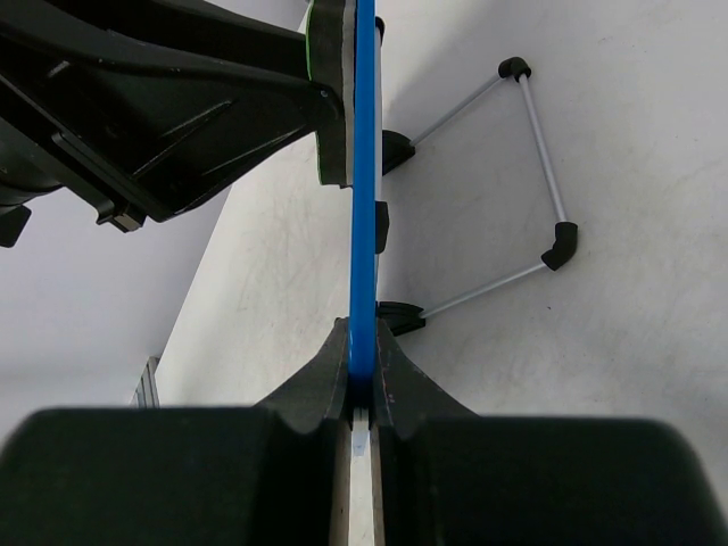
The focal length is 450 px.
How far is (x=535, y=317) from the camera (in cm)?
23.5

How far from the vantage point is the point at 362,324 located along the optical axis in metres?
0.102

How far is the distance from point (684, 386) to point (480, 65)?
256 mm

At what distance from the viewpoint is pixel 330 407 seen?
7.9 centimetres

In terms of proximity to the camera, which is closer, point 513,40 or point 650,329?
point 650,329

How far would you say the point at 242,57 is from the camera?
18.1 centimetres

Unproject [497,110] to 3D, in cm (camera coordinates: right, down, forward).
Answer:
(9.0, -11.4, 29.9)

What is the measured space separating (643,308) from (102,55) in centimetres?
22.8

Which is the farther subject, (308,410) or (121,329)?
(121,329)

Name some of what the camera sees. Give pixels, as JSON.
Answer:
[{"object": "thin wire stand", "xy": [551, 182]}]

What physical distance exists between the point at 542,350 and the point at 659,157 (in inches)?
4.23

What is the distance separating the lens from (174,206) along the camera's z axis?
0.593 feet

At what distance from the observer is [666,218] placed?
0.647 ft

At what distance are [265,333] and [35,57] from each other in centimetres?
37.0

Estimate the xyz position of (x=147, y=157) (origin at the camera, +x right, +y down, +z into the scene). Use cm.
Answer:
(-8.3, -4.6, 16.7)

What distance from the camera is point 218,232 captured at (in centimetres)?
73.3

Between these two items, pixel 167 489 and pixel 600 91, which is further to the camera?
pixel 600 91

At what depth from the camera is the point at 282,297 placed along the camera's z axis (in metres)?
0.477
